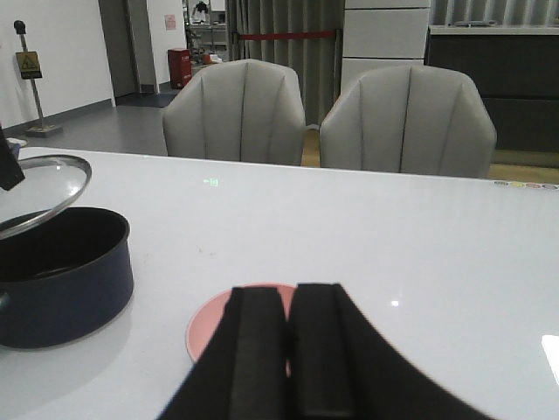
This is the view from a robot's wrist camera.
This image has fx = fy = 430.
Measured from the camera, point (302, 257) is 608 mm away.
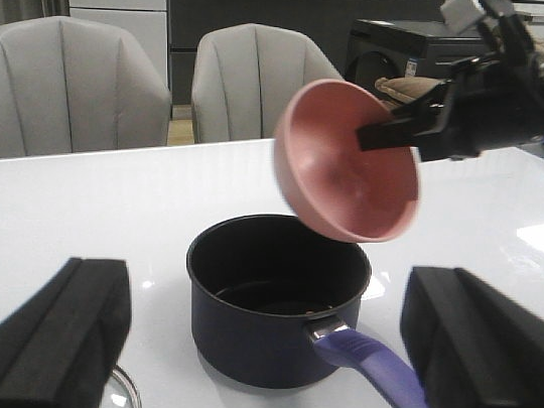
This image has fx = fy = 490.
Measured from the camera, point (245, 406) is 418 mm away.
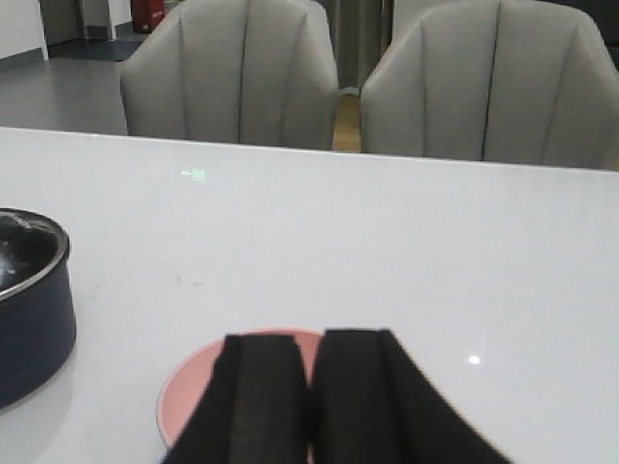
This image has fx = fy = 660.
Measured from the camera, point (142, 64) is 1394 mm away.
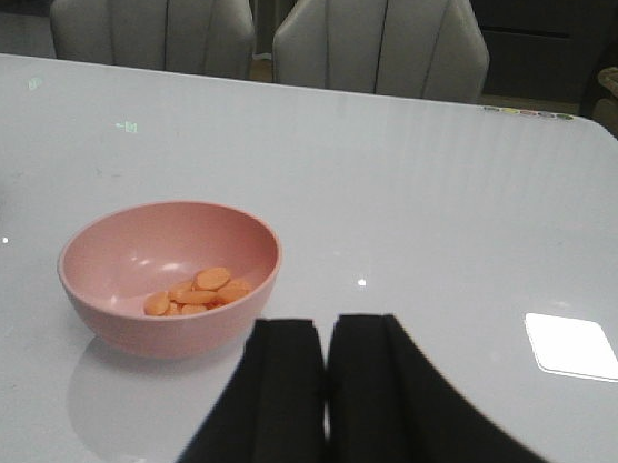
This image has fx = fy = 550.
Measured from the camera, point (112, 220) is 380 mm away.
